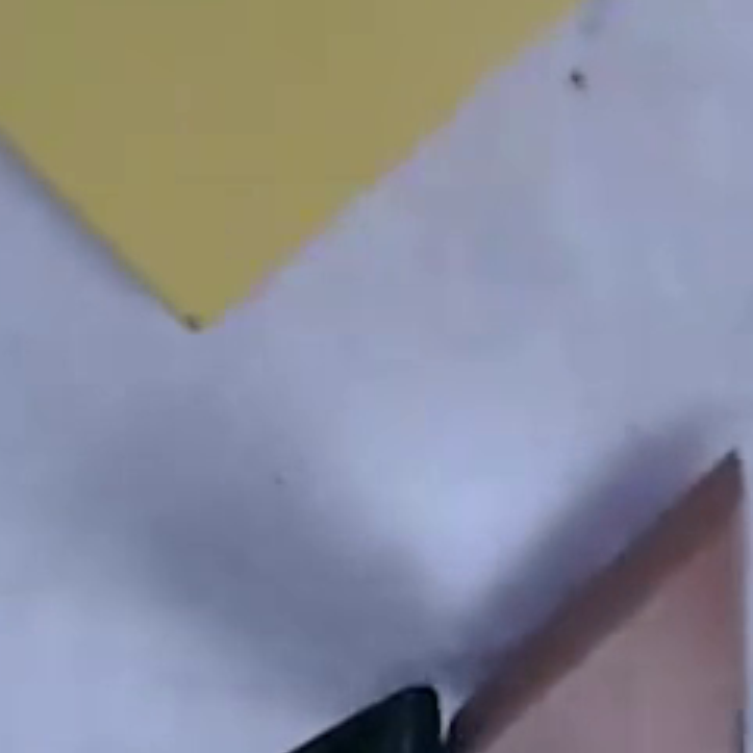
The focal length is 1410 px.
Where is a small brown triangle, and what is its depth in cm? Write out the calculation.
Pixel: (604, 738)
Opposite edges: (457, 717), (742, 717)
Size in pixels = 742 - 457 = 285 px
True size ≈ 2.4 cm
Distance from the camera = focal length · true size / size in pixels = 1410 · 2.4 / 285 = 11.9 cm
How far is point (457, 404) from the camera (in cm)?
10.8
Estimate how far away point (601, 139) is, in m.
0.099
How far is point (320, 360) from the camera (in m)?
0.107
